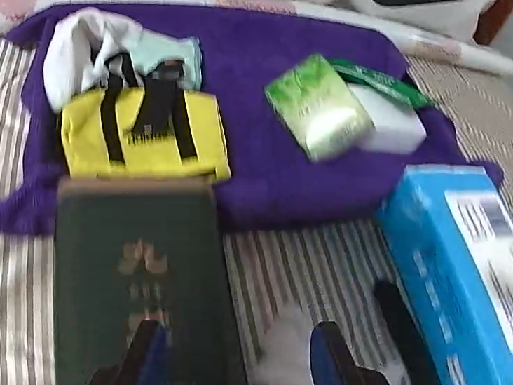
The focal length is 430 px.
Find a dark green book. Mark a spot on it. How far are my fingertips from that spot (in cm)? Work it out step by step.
Where the fingertips would meet: pixel (237, 335), depth ~ 13.1 cm
Dark green book: pixel (141, 289), depth ~ 17.4 cm
Forward = object depth - fingertip depth = 17.4 - 13.1 = 4.3 cm
Right of the fingertips ~ -4.0 cm
Down from the fingertips ~ -0.7 cm
Straight-line distance = sqrt(forward**2 + right**2 + down**2) = sqrt(4.3**2 + (-4.0)**2 + (-0.7)**2) = 5.9 cm
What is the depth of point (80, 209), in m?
0.188
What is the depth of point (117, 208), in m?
0.193
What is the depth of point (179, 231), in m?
0.195
